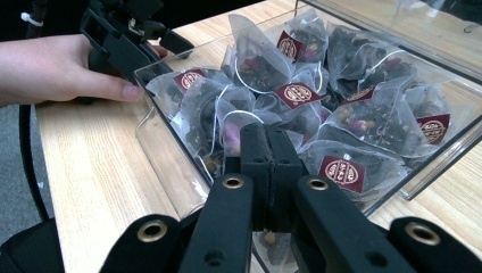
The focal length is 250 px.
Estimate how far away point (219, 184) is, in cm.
7.4
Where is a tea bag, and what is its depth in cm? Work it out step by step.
Location: (265, 67)
Edges: (235, 72), (267, 39)
Span in pixels = √((267 − 235)² + (72 − 39)²) = 46 px
Physical span ≈ 2.8 cm
Distance from the camera = focal length × physical span / span in pixels = 250 × 2.8 / 46 = 15.2 cm
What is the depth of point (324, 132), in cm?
13.7
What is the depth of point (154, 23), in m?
0.289
